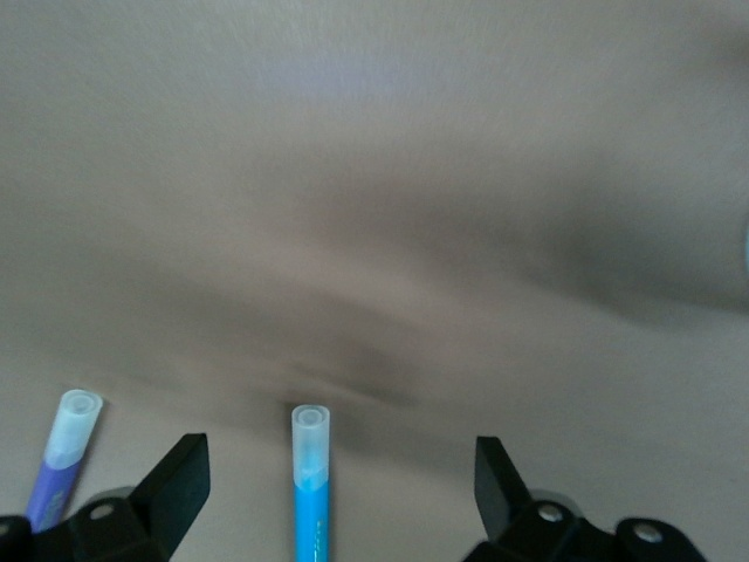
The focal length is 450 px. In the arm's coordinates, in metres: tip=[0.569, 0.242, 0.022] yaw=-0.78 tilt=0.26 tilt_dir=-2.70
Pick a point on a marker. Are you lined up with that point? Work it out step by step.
Marker: pixel (78, 409)
Where the gripper would land: (355, 406)
Offset right in the image ≈ -0.118 m
Offset up in the image ≈ -0.003 m
Image right, in the arm's axes = (cos(yaw), sin(yaw)) = (cos(-0.78), sin(-0.78)) = (0.711, -0.703)
Image up, in the arm's axes = (-sin(yaw), cos(yaw)) = (0.703, 0.711)
Move = offset right × image right + offset up × image up = -0.118 × (0.711, -0.703) + (-0.003) × (0.703, 0.711) = (-0.086, 0.081) m
Goal = tip + move = (0.569, 0.242) + (-0.086, 0.081) = (0.483, 0.323) m
Distance to move = √((-0.086)² + 0.081²) = 0.118 m
Lined up (within 0.02 m)? 0.118 ≥ 0.02, so no
